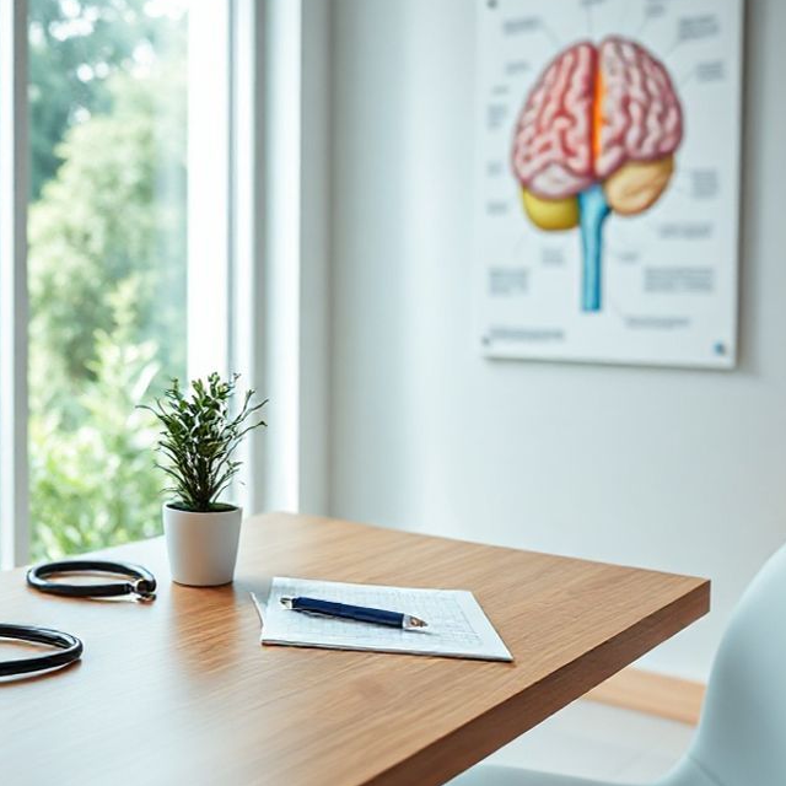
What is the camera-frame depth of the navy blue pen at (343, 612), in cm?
129.4
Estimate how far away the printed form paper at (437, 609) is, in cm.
127.1
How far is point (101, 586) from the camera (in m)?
1.433
